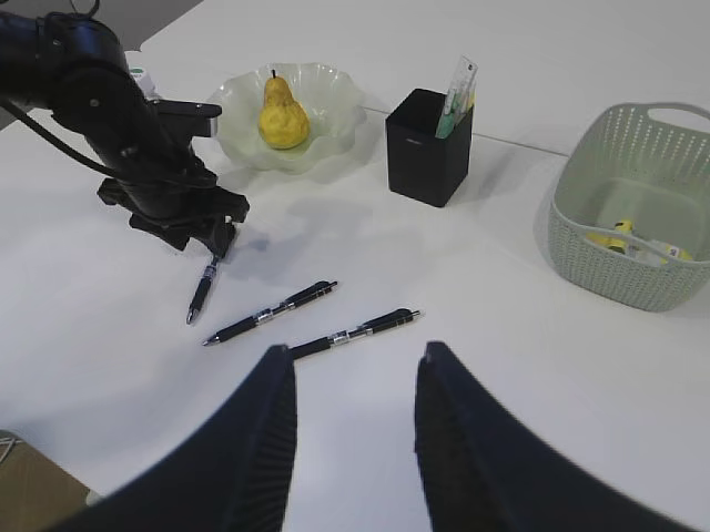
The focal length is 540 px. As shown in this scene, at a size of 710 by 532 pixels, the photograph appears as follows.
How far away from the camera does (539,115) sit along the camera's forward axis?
73.9cm

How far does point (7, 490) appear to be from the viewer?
0.46 metres

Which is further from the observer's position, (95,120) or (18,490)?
(18,490)

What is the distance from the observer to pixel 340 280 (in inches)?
22.86

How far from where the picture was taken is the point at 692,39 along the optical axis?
2.665 feet

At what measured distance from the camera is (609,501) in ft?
0.21

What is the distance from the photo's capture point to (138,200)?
1.564ft

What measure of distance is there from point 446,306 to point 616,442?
18.5cm

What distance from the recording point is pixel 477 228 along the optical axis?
613 mm

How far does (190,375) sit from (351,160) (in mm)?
342

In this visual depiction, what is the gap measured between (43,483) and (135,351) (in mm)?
135

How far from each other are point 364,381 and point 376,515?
114 mm

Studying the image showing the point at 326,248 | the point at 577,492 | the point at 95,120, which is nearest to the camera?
the point at 577,492

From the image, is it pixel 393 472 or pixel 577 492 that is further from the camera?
pixel 393 472

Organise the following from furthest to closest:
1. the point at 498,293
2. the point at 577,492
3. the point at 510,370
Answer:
the point at 498,293 → the point at 510,370 → the point at 577,492

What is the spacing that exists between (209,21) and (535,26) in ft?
1.95

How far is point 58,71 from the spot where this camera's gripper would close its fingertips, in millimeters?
347

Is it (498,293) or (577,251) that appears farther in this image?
(498,293)

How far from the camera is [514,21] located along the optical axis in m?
0.91

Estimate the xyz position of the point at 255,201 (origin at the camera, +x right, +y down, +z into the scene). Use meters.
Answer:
(-0.127, -0.054, 0.682)

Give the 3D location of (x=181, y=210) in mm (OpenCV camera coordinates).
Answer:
(-162, -32, 504)

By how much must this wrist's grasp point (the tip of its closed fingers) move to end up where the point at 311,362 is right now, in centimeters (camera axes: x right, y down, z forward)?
(-4.2, 8.7, 39.6)

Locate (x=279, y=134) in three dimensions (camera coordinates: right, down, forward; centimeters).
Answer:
(-10.1, -14.3, 70.9)

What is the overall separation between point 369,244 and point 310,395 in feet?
0.62

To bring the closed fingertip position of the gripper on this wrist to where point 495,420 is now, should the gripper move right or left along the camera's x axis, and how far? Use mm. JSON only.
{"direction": "right", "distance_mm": 23}

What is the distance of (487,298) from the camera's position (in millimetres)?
548

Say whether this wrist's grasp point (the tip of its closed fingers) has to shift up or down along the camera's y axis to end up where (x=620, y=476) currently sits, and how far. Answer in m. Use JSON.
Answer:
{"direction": "down", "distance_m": 0.153}
